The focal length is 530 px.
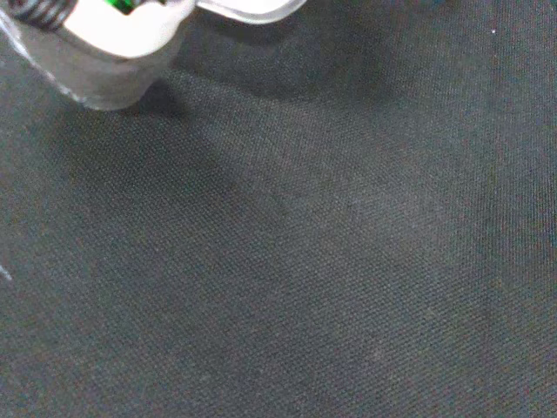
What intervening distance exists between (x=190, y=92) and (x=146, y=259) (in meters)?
0.045

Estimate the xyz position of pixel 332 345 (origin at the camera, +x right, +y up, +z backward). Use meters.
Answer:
(0.011, -0.029, -0.113)

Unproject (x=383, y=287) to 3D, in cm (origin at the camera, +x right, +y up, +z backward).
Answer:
(2.3, -1.8, -12.0)

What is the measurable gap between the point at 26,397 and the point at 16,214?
39 millimetres

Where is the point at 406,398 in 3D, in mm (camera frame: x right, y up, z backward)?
(26, -39, -110)

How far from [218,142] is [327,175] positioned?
1.10 inches

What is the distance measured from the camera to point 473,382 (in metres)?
0.113

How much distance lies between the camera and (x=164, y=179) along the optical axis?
0.126m

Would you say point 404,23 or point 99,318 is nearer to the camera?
point 99,318

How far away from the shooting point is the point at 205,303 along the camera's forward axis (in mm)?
114

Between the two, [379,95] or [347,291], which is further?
[379,95]

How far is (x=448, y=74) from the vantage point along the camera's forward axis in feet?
0.480

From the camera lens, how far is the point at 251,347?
0.366 feet

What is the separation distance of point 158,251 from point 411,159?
0.066 meters

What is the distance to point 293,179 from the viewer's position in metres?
0.129

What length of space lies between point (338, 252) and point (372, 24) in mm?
70

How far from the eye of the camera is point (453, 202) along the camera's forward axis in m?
0.130

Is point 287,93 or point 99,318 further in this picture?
point 287,93

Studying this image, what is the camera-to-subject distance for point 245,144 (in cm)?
13.1

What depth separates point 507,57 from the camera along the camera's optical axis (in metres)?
0.151
